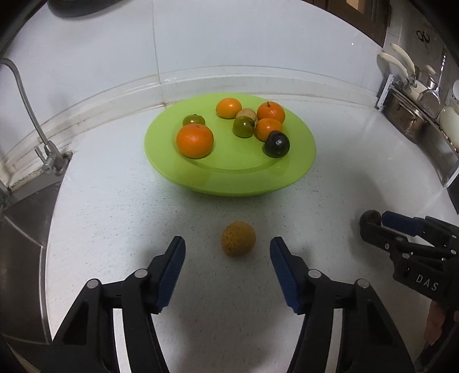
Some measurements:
Measured across, the brownish-yellow fruit at pixel x=238, y=237 comes to 1 inch.
Of the brownish-yellow fruit at pixel x=238, y=237 and the green plate, the more remote from the camera is the green plate.
The straight-line distance between the brownish-yellow fruit at pixel x=238, y=237 and the green plate at pixel x=238, y=167 is 3 inches.
